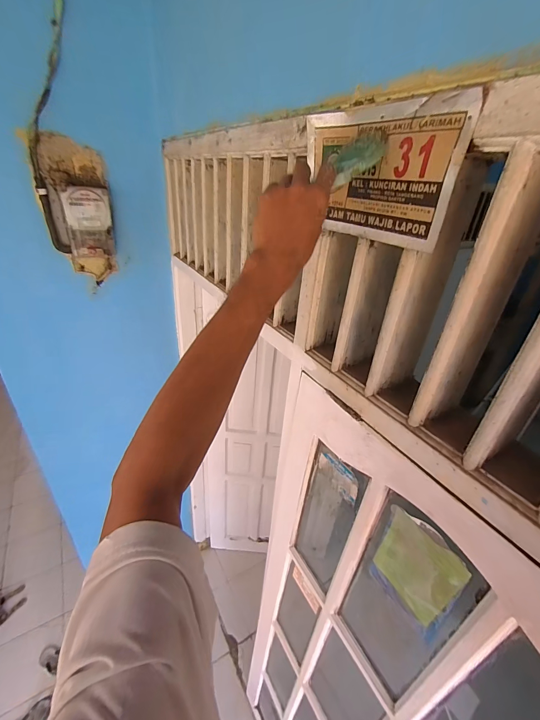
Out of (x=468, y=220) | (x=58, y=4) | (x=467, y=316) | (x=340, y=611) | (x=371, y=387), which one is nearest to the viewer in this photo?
(x=467, y=316)

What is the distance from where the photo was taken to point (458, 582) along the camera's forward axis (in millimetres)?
395

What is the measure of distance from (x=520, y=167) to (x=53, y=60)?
112.9 cm

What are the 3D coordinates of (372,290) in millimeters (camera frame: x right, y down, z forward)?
(155, -105, 469)

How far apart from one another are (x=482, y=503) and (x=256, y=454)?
148.5 centimetres

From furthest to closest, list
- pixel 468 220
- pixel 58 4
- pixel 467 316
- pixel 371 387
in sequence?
pixel 58 4, pixel 371 387, pixel 468 220, pixel 467 316

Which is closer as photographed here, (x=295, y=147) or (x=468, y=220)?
(x=468, y=220)

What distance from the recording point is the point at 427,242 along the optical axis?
338 millimetres

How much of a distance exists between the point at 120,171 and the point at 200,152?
0.361m

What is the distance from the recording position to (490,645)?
14.67 inches

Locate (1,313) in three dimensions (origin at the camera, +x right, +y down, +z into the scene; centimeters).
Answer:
(-88.1, -15.3, 102.2)

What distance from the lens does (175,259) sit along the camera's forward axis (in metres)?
1.193

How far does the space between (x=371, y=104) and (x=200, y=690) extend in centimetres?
56.4

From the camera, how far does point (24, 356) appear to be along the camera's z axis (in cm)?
112.1

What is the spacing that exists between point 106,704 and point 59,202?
1181 mm

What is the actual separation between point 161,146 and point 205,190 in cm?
34.5

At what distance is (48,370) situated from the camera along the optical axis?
120.1 cm

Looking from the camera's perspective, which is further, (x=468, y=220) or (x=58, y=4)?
(x=58, y=4)

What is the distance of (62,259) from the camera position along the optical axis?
1112mm

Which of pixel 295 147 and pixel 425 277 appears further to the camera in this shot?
pixel 295 147

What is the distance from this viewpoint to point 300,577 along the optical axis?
792mm

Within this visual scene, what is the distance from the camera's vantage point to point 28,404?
1.186 metres

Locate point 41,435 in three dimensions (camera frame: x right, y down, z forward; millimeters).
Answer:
(-910, 303, 1238)
